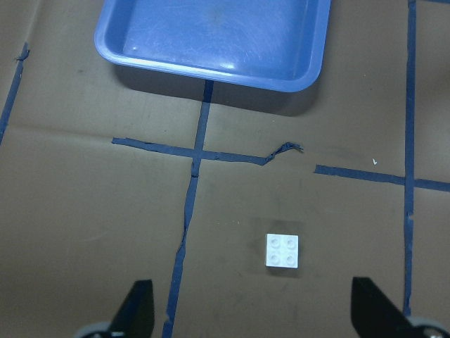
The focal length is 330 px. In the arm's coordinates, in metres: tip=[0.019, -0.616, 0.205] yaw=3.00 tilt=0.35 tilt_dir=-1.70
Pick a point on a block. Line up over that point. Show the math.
Block: at (282, 246)
Going straight down, the gripper lands at: (240, 266)
Error right in the image ≈ 0.042 m
Error up in the image ≈ 0.019 m
Image right, in the arm's axes = (cos(yaw), sin(yaw)) = (cos(3.00), sin(3.00)) = (-0.990, 0.141)
Image up, in the arm's axes = (-sin(yaw), cos(yaw)) = (-0.141, -0.990)
Move = error right × image right + error up × image up = 0.042 × (-0.990, 0.141) + 0.019 × (-0.141, -0.990) = (-0.044, -0.013) m
Goal = tip + move = (0.019, -0.616) + (-0.044, -0.013) = (-0.025, -0.629) m
Distance to move = √((-0.044)² + (-0.013)²) = 0.046 m
Already lined up (within 0.02 m)? 0.046 ≥ 0.02, so no
